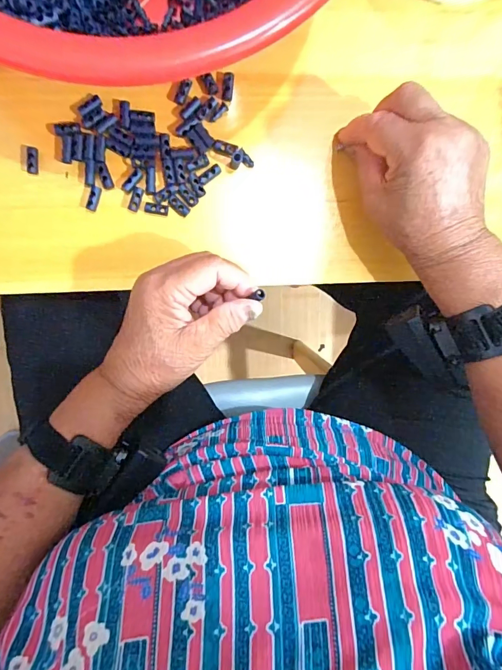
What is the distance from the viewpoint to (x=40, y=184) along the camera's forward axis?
0.995 feet

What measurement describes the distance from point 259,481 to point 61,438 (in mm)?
138

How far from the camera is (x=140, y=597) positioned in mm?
194

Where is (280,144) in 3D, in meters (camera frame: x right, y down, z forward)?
(0.023, -0.155, 0.331)

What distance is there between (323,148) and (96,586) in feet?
1.140

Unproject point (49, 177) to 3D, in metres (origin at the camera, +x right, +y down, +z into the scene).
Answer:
(-0.157, -0.122, 0.305)

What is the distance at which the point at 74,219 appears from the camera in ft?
1.016

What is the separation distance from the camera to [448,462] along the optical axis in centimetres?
40.9

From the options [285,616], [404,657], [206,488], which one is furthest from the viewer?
[206,488]

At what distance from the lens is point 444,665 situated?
163mm

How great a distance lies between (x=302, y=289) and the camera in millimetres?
847

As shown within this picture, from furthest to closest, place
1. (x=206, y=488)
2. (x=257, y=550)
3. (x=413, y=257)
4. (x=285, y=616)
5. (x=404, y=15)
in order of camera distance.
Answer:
(x=404, y=15)
(x=413, y=257)
(x=206, y=488)
(x=257, y=550)
(x=285, y=616)

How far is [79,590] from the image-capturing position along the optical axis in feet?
0.660

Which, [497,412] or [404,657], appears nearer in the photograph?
[404,657]

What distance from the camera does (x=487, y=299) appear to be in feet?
0.911

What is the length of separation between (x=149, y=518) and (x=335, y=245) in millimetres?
265

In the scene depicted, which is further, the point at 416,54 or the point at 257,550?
the point at 416,54

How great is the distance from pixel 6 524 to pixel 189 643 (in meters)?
0.144

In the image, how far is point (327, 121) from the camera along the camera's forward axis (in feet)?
1.099

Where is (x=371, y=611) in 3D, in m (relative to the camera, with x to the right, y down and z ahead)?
(0.053, 0.124, 0.176)

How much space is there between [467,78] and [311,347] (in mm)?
580

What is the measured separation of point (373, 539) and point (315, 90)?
1.067ft
